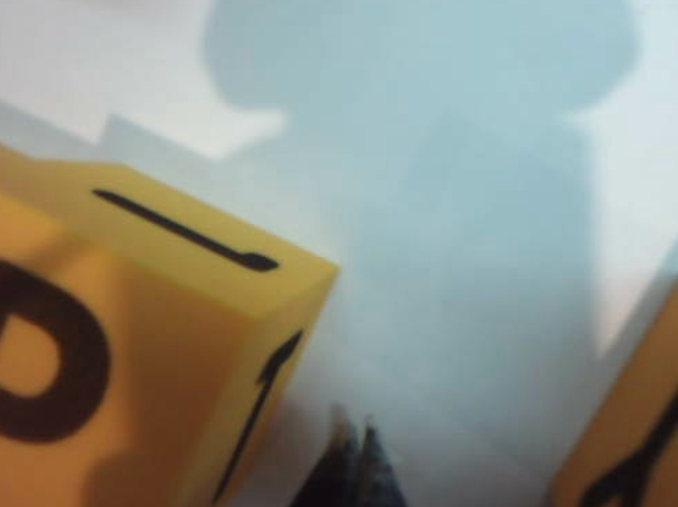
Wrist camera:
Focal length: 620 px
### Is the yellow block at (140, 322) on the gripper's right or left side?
Left

